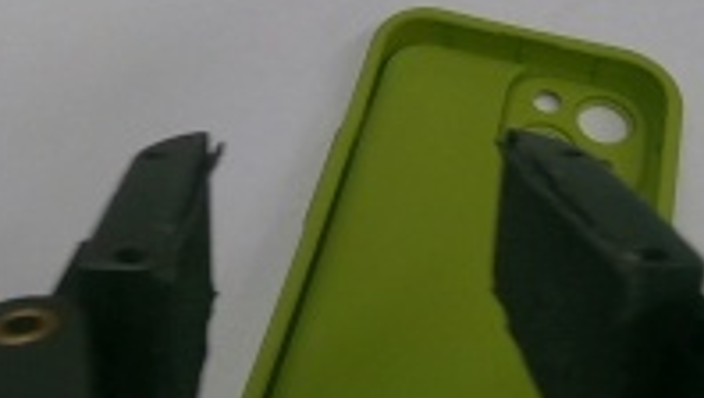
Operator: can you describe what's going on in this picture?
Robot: a lime green phone case is lying on a plain pale surface with its open side facing up. two dark gripper fingers reach in from the left and right, and the right one overlaps part of the case. the image is a bit blurry.
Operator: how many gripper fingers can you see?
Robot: there are two gripper fingers in view.
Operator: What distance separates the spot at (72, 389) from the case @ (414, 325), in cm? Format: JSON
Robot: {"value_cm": 11.6}
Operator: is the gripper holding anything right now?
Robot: no, it looks empty
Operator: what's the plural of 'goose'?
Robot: geese
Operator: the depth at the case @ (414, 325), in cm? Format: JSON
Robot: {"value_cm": 17.1}
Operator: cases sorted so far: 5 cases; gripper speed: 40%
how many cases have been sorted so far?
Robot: 5 cases
